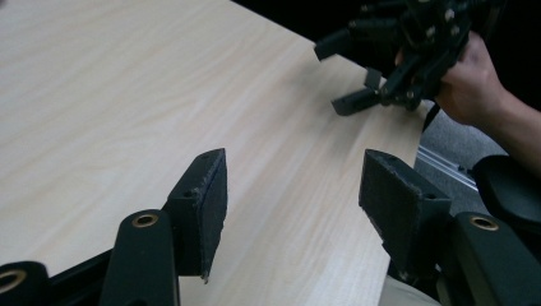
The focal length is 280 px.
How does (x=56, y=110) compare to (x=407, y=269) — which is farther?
(x=56, y=110)

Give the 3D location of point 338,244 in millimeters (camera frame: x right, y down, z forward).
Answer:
(58, 77, 235)

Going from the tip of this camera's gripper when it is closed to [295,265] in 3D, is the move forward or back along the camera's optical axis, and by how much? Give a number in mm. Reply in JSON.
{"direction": "forward", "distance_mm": 102}

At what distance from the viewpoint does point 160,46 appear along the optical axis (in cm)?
33.6

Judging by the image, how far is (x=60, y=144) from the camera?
9.11 inches

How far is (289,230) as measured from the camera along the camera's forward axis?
232mm

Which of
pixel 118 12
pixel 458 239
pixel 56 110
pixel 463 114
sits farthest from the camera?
pixel 118 12

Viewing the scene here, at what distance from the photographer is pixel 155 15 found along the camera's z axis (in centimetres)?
37.1

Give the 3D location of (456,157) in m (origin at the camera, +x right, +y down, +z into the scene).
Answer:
(0.921, 0.021, 1.366)

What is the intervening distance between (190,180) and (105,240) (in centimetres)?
16.0

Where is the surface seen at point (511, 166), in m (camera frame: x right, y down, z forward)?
(0.299, 0.016, 0.341)

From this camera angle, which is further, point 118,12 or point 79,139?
point 118,12

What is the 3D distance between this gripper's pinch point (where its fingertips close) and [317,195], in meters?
0.15

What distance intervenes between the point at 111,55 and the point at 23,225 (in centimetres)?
19.7

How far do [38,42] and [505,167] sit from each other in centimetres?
55.6

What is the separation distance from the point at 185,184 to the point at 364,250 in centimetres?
20.3

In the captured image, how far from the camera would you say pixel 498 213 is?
309mm

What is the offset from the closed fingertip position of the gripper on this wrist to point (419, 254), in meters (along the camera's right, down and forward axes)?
(0.030, 0.020, -0.039)

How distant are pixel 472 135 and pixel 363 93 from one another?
159.6 centimetres

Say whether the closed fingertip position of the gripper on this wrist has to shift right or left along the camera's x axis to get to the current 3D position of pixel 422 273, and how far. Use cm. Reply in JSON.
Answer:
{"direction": "right", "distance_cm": 3.2}

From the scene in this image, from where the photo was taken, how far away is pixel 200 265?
0.08 meters

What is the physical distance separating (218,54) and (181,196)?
0.32 m

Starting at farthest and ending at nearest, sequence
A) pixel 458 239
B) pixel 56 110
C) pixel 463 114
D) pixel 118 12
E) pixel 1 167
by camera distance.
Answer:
1. pixel 118 12
2. pixel 463 114
3. pixel 56 110
4. pixel 1 167
5. pixel 458 239

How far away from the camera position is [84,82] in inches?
10.87

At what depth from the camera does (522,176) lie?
335mm

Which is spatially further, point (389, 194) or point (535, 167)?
point (535, 167)

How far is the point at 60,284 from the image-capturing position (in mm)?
58
